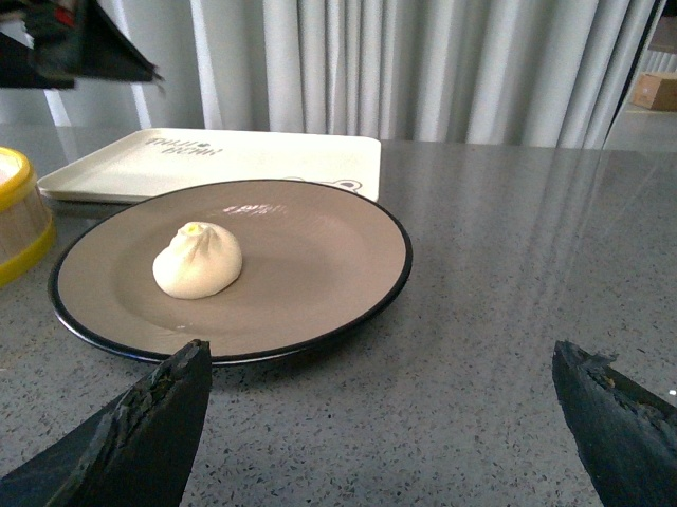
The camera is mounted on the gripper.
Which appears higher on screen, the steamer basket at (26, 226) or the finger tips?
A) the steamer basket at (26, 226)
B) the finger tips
A) the steamer basket at (26, 226)
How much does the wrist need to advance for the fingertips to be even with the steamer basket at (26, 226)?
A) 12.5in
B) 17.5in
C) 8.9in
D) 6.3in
C) 8.9in
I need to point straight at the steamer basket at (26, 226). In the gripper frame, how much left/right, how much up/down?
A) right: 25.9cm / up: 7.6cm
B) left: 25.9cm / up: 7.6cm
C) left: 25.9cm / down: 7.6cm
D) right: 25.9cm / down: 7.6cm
C) left: 25.9cm / down: 7.6cm
